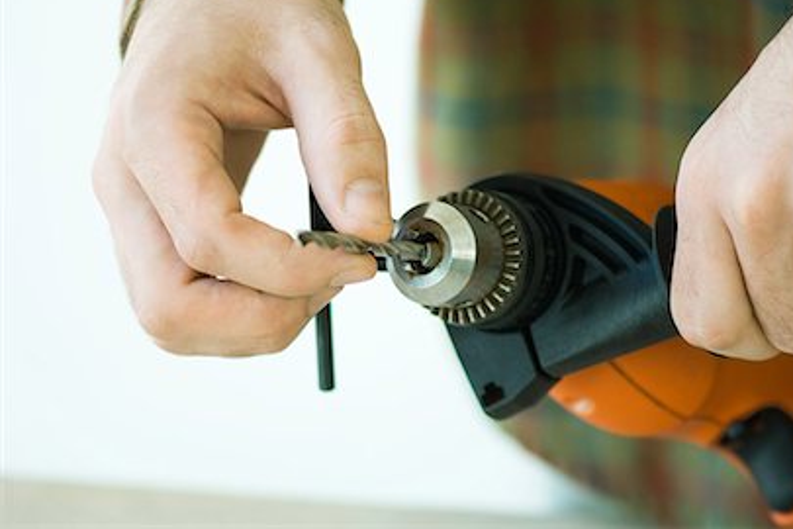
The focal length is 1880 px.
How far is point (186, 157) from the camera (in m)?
0.604
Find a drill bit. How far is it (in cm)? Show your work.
Location: (367, 245)
Edge pixels: (298, 236), (427, 255)
Span in the image = sqrt((427 - 298)^2 + (255 - 236)^2) = 130 px
True span ≈ 4.2 cm
Distance from the camera = focal length * true span / span in the image = 1880 * 4.2 / 130 = 60.7 cm
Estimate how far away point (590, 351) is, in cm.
64.6
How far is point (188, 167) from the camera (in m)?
0.602
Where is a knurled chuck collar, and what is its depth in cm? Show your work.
Location: (463, 257)
Edge pixels: (457, 324), (466, 191)
Span in the image = sqrt((466 - 457)^2 + (324 - 191)^2) = 133 px
True span ≈ 4.4 cm
Distance from the camera = focal length * true span / span in the image = 1880 * 4.4 / 133 = 62.2 cm
